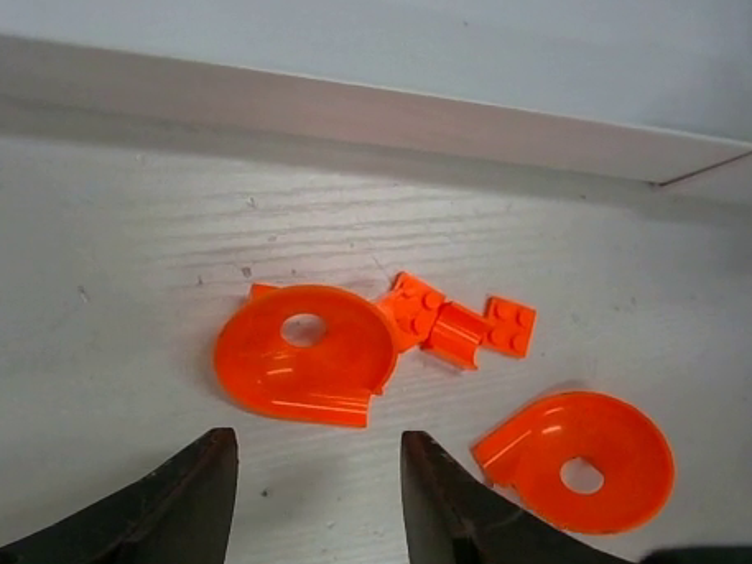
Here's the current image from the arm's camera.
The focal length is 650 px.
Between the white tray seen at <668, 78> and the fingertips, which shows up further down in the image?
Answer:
the fingertips
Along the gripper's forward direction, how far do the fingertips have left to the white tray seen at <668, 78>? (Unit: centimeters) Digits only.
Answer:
12.9
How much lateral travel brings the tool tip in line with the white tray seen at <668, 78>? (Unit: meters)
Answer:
0.112 right
